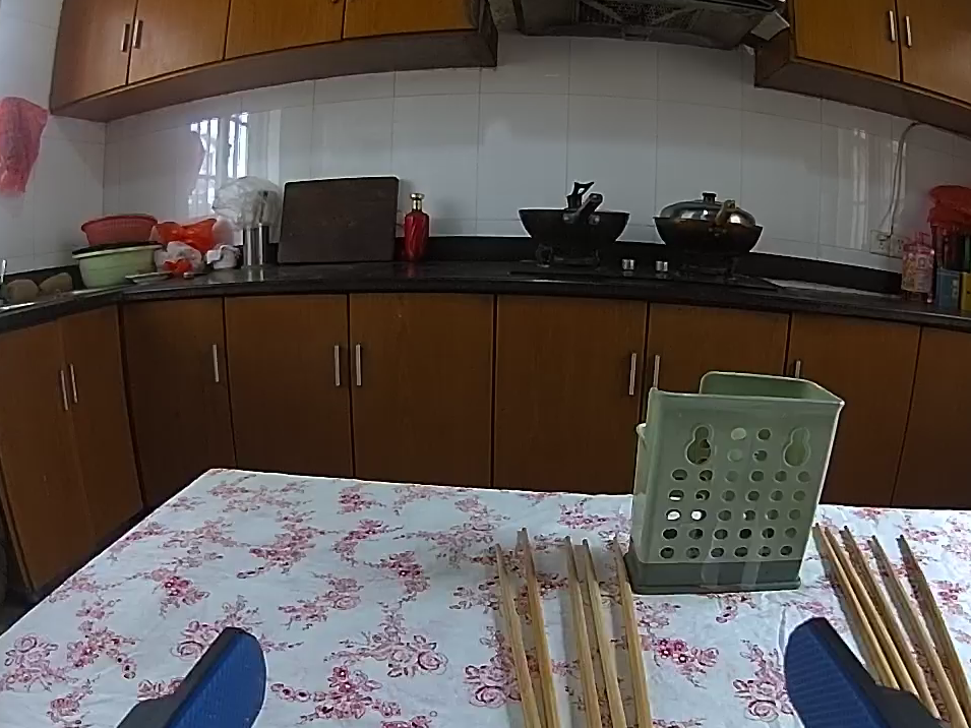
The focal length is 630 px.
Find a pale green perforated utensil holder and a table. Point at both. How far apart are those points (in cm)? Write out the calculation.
Pale green perforated utensil holder: at (732, 485), depth ≈ 38.6 cm
Table: at (346, 602), depth ≈ 38.4 cm
Difference in the image plane ≈ 25.8 cm
Depth difference = 38.6 - 38.4 = 0.2 cm
Total distance = sqrt(difference in the image plane^2 + depth difference^2) = sqrt(25.8^2 + 0.2^2) = 25.8 cm
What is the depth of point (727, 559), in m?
0.407
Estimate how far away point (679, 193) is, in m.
1.882
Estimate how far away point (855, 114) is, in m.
1.743
